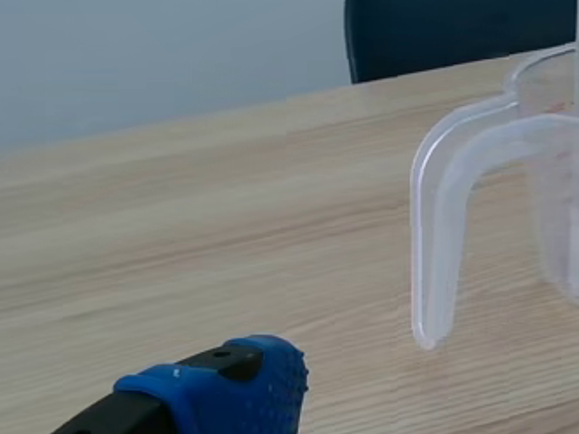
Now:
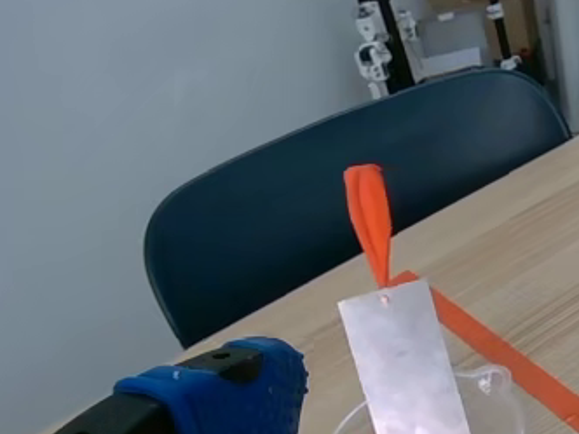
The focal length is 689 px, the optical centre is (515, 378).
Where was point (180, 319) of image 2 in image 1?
[365, 65]
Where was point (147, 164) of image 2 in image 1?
out of view
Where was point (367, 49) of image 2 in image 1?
out of view
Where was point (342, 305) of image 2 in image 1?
out of view
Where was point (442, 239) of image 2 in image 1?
out of view
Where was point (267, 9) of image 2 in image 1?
out of view
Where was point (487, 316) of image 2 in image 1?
out of view
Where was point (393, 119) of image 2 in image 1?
out of view
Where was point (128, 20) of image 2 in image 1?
out of view
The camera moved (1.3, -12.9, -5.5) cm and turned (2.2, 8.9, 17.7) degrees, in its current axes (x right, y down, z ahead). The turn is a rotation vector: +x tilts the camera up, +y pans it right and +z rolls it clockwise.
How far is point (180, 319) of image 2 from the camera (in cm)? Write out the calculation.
In image 1: (365, 65)
Lens distortion: small
Corrected for the turn = (365, 65) rotated by (-2.2, -8.9, -17.7) degrees = (163, 158)
Parallax in y = 158 - 319 = -161 px
Pixels from centre = 158 - 378 = -220 px
Depth = (focal length * move down - pixels from centre * move ahead) / parallax = (689 * (-12.9) - (-220) * (-5.5)) / (-161) = (-8888.1 - 1210) / (-161) = -10098.1 / (-161) = 62.7 cm
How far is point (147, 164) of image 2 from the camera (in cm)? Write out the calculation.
In image 1: out of view, so can't triangulate
Depth by eye ≈ 121.8 cm
